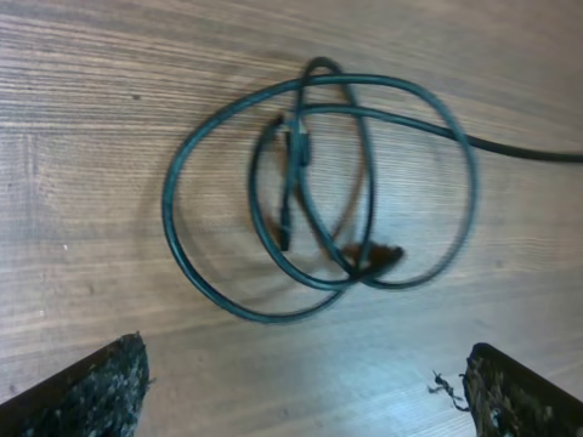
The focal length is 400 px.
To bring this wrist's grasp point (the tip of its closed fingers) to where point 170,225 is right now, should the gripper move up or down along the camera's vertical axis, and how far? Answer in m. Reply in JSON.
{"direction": "up", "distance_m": 0.031}

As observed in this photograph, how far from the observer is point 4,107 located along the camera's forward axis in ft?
0.576

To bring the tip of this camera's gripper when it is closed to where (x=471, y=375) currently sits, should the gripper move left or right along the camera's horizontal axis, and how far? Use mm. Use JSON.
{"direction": "right", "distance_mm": 39}

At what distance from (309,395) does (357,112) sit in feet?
0.633

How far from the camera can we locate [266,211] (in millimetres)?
237

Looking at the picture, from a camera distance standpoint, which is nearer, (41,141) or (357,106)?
(41,141)

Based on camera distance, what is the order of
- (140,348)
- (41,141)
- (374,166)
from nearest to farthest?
(140,348) < (41,141) < (374,166)

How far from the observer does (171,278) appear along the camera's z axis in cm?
21.7

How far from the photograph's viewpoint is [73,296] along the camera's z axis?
0.197m

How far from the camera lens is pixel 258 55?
8.76 inches

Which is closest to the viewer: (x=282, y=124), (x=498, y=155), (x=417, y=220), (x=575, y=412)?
(x=575, y=412)

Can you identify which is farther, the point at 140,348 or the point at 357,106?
the point at 357,106

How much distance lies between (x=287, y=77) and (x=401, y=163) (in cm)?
10.4

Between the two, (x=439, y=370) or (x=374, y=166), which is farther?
(x=439, y=370)

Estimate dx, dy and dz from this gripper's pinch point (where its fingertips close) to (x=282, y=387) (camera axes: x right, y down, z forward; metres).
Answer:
(-0.010, 0.077, 0.163)

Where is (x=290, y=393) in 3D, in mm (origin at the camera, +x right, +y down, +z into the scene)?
(0, 117, 262)

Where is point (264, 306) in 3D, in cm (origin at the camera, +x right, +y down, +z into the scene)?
(-1.6, 5.4, 24.4)

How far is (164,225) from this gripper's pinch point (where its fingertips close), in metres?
0.138

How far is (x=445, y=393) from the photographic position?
0.335 meters

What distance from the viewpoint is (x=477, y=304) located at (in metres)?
0.339

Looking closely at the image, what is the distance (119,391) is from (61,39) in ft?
0.546

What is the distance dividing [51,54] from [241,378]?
0.650 ft

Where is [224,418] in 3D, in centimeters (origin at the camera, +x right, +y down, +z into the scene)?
(-4.1, 12.2, 24.2)

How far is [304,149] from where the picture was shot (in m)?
0.242

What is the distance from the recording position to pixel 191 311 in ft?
0.735

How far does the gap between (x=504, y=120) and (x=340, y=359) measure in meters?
0.241

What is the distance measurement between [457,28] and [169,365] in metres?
0.303
